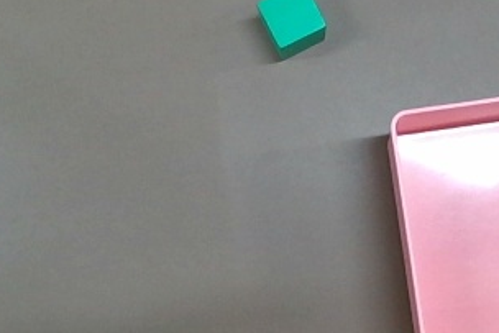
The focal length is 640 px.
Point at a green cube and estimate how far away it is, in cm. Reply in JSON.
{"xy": [292, 18], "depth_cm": 59.1}
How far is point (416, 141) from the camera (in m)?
0.64
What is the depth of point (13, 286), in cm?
64.3
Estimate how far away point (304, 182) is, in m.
0.65
